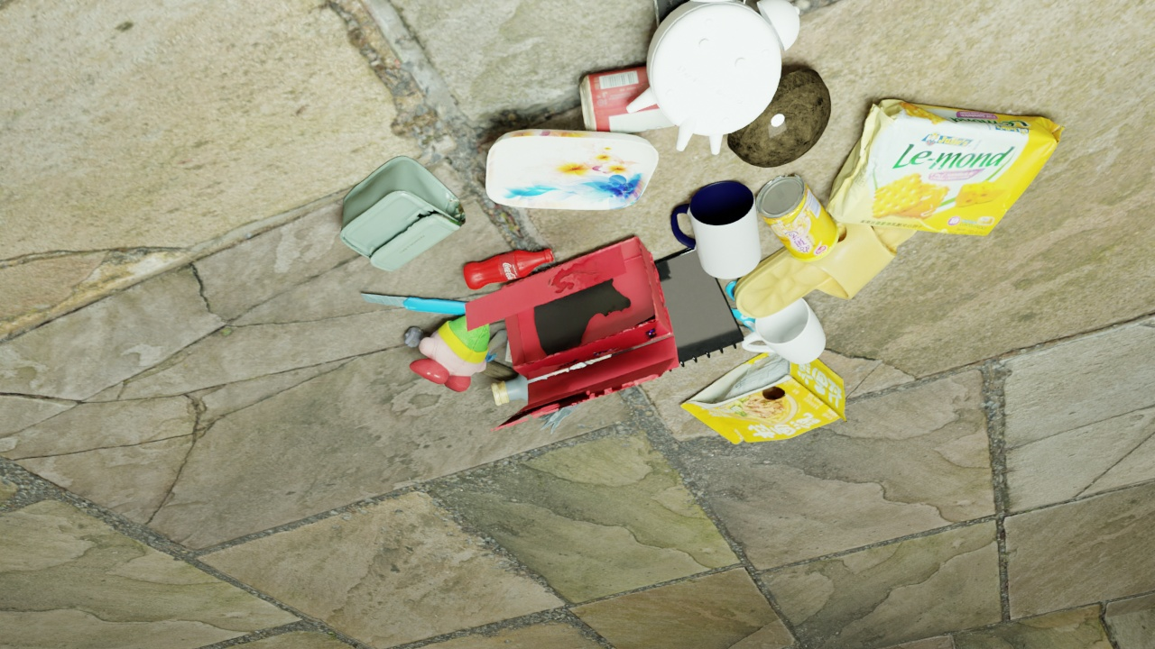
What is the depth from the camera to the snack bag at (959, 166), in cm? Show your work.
Opposite edges: (829, 211), (1062, 127)
Real size across the view ≈ 29.7 cm
Size in the image = sqrt((1062 - 829)^2 + (211 - 127)^2) = 248 px
Focal length ≈ 830 px
Distance = focal length * real size / size in the image = 830 * 29.7 / 248 = 99.4 cm
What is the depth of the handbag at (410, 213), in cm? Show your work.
Opposite edges: (351, 248), (440, 181)
Real size across the view ≈ 13.4 cm
Size in the image = sqrt((440 - 351)^2 + (248 - 181)^2) = 111 px
Distance = focal length * real size / size in the image = 830 * 13.4 / 111 = 100.2 cm
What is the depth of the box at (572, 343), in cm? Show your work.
Opposite edges: (470, 328), (656, 266)
Real size across the view ≈ 24.3 cm
Size in the image = sqrt((656 - 470)^2 + (328 - 266)^2) = 196 px
Distance = focal length * real size / size in the image = 830 * 24.3 / 196 = 102.9 cm
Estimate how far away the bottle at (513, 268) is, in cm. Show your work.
Opposite edges: (463, 277), (553, 254)
Real size across the view ≈ 12.2 cm
Size in the image = sqrt((553 - 463)^2 + (277 - 254)^2) = 93 px
Distance = focal length * real size / size in the image = 830 * 12.2 / 93 = 108.9 cm
